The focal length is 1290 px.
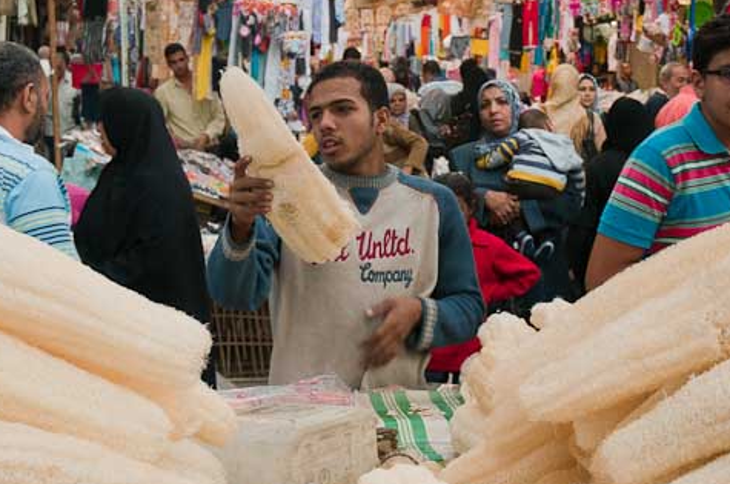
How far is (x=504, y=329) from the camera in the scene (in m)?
2.77

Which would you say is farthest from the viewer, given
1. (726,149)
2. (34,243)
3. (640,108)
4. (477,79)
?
(477,79)

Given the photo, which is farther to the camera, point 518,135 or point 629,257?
point 518,135

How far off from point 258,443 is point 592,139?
8.42 m

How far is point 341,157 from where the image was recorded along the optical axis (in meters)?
3.76

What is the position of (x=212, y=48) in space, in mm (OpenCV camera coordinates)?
(-1692, -2154, 14369)

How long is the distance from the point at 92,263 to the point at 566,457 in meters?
3.93

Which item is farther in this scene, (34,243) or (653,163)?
(653,163)

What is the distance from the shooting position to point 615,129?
707cm

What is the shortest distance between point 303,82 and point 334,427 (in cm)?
1273

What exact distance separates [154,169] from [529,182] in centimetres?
287

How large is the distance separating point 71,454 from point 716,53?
263cm

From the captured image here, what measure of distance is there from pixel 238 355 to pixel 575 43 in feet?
44.9

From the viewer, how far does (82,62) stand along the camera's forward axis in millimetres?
18134

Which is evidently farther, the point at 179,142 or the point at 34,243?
the point at 179,142

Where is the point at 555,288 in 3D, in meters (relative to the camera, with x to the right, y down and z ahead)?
(1.14, 0.27, 7.67)

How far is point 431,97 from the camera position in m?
11.6

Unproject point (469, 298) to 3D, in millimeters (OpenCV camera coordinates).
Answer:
(308, 167, 3794)

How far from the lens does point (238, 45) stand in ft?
47.1

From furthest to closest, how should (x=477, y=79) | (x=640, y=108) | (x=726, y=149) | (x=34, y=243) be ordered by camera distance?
(x=477, y=79), (x=640, y=108), (x=726, y=149), (x=34, y=243)

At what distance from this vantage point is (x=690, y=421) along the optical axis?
1663 mm

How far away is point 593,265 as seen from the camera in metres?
3.74

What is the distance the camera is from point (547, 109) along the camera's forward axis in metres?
11.4
